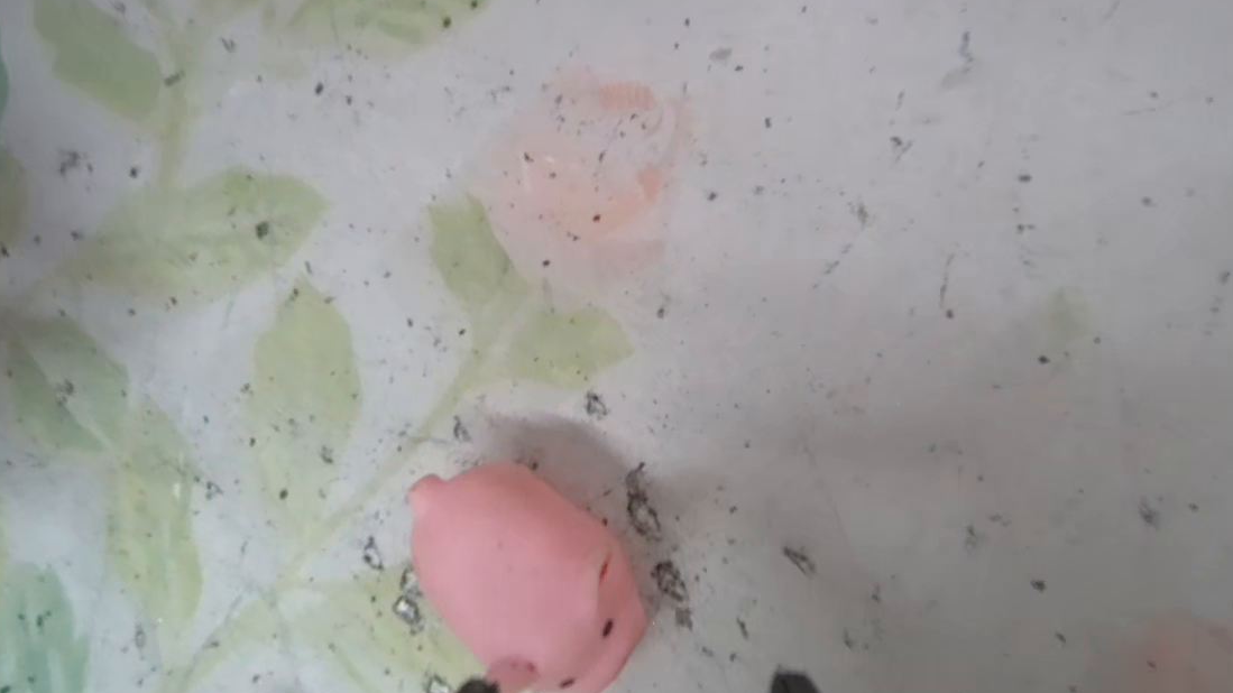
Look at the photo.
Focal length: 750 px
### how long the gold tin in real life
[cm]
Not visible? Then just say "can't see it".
can't see it

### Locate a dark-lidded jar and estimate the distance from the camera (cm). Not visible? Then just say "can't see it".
can't see it

